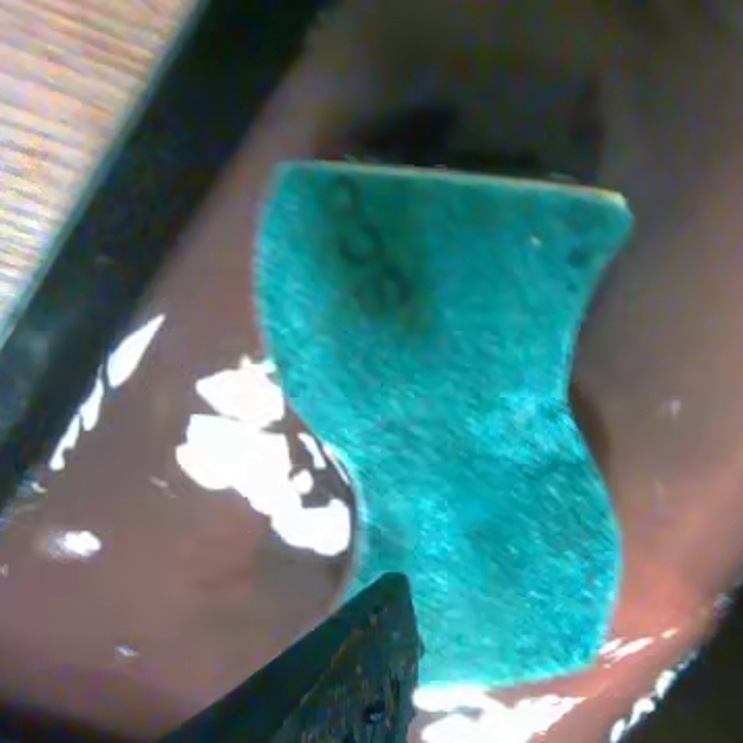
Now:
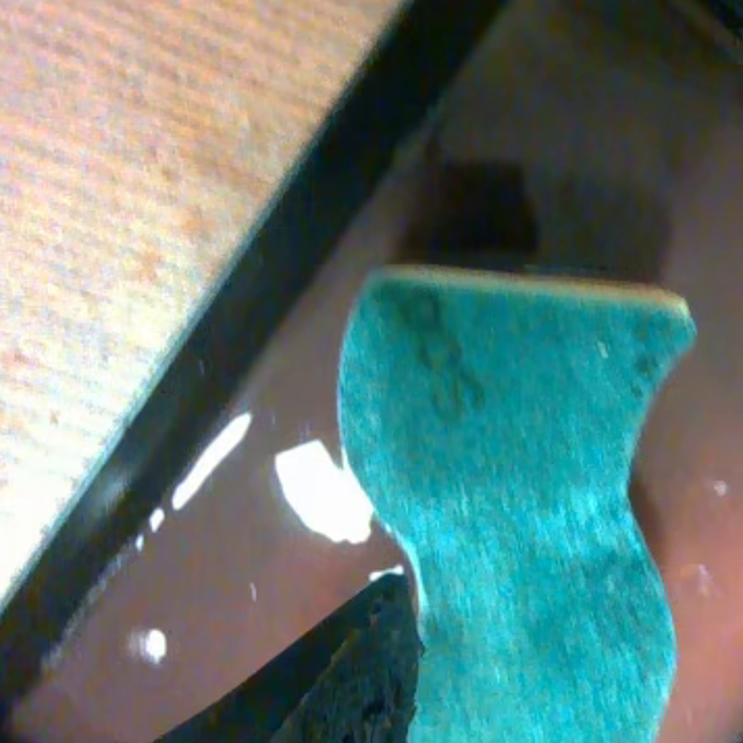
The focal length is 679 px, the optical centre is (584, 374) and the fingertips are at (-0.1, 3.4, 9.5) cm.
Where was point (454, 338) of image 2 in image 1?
[377, 229]
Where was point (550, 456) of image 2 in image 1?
[484, 355]
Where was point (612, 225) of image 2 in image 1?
[541, 120]
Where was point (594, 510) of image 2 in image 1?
[532, 411]
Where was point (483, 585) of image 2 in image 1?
[421, 490]
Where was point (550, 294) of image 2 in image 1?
[479, 184]
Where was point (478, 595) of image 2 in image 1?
[416, 500]
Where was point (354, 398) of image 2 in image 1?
[273, 296]
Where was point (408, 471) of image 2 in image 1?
[336, 374]
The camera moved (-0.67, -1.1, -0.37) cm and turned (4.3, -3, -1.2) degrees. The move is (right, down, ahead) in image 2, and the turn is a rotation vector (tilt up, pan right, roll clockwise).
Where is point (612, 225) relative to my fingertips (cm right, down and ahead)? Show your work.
Same point in image 1: (541, 120)
Lens distortion: small
Without the rotation = (541, 120) rotated by (-4.3, 3, 1.2) degrees = (582, 177)
Disparity in y = 177 - 225 = -48 px
Pixels from centre = 177 - 374 = -197 px
Depth = (focal length × move down - pixels from centre × move ahead) / disparity = (679 × (-1.1) - (-197) × (-0.37)) / (-48) = (-746.9 - 72.89) / (-48) = -819.79 / (-48) = 17.1 cm
Right of the camera = (x - centre x) × depth / focal length = (612 - 584) × 17.1 / 679 = 0.7 cm
Down from the camera = (y - centre y) × depth / focal length = (225 - 374) × 17.1 / 679 = -3.8 cm
From the fingertips = (right, down, depth) - fingertips = (0.7, -3.8, 17.1) - (-0.1, 3.4, 9.5) = (0.8, -7.2, 7.6) cm
Is that point where the fingertips would close? no
